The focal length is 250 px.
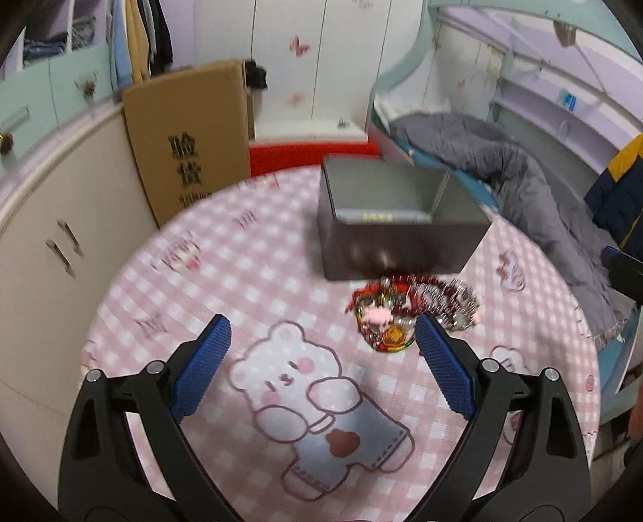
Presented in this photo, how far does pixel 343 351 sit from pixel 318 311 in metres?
0.04

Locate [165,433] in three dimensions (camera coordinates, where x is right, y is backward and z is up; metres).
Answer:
(-0.039, -0.039, -0.046)

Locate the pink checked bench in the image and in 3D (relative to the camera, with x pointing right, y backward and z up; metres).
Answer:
[248, 256], at (-0.067, -0.217, -0.008)

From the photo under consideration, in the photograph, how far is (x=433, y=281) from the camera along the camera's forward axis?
0.21 m

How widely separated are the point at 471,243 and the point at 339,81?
1489 mm

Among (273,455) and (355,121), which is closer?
(273,455)

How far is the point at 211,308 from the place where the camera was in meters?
0.18

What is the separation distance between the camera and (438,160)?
107.0 centimetres

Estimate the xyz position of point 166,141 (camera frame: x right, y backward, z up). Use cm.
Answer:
(-55.2, -68.9, 37.4)

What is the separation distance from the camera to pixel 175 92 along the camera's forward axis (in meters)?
0.57

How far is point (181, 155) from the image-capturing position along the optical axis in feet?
2.46

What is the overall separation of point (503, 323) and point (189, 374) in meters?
0.25

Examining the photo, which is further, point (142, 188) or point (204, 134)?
point (142, 188)

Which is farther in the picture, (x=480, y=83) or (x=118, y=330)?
(x=480, y=83)

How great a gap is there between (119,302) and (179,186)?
819 millimetres

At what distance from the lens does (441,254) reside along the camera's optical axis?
0.20 meters

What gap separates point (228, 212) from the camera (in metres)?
0.26

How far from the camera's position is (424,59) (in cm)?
119.6
